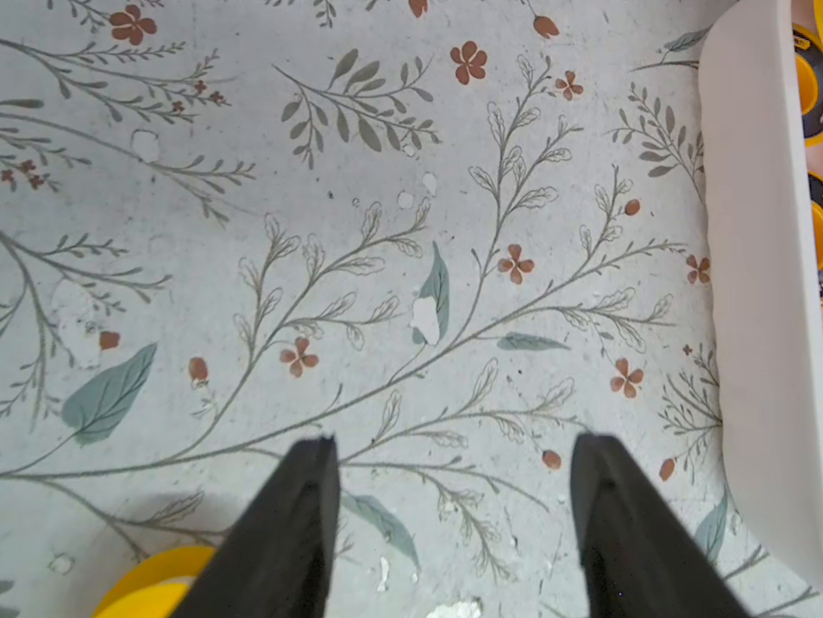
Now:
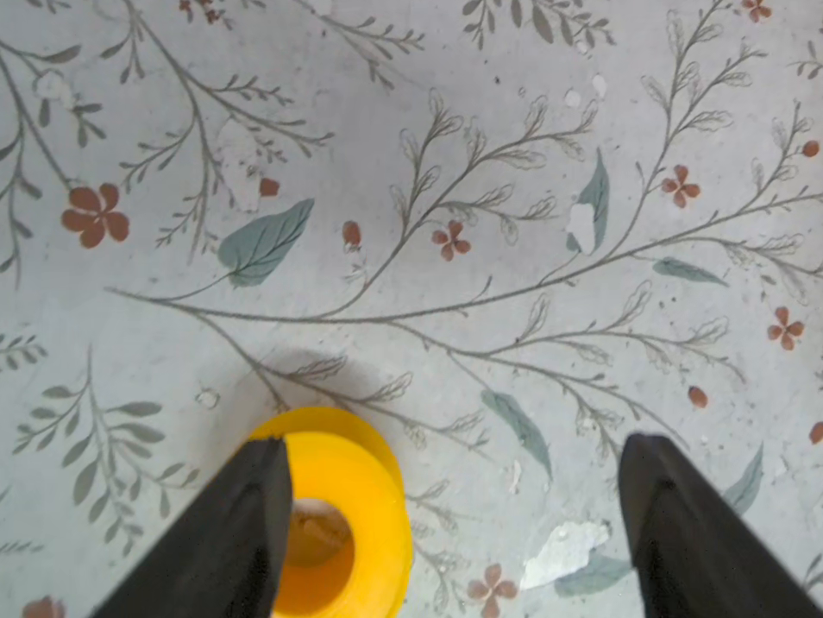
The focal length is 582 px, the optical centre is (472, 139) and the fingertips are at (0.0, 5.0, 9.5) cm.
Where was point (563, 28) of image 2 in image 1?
[390, 135]
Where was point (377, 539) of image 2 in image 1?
out of view
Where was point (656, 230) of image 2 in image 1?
[497, 310]
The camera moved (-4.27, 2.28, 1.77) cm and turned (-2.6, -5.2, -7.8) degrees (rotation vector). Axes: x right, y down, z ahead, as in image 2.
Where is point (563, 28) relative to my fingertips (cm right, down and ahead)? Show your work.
In image 1: (390, 135)
Lens distortion: small
Without the rotation = (390, 135) rotated by (2.6, 5.2, 7.8) degrees = (446, 101)
Parallax in x = 446 - 563 = -117 px
Pixels from centre = 446 - 472 = -26 px
Depth = (focal length * move right - pixels from centre * move ahead) / parallax = (582 * (-4.27) - (-26) * 1.77) / (-117) = (-2485.14 - (-46.02)) / (-117) = -2439.12 / (-117) = 20.8 cm
Right of the camera ≈ 3.3 cm
Down from the camera ≈ -3.8 cm
Offset = (right, down, depth) - fingertips = (3.3, -3.8, 20.8) - (0.0, 5.0, 9.5) = (3.3, -8.8, 11.3) cm
Between the fingers? no
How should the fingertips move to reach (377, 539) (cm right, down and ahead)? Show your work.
In image 1: out of view, so can't triangulate
Depth by eye ≈ 15.1 cm
Right of the camera ≈ -2.4 cm
Down from the camera ≈ 9.7 cm
Offset = (right, down, depth) - fingertips = (-2.4, 9.7, 15.1) - (0.0, 5.0, 9.5) = (-2.4, 4.7, 5.6) cm
Between the fingers? no
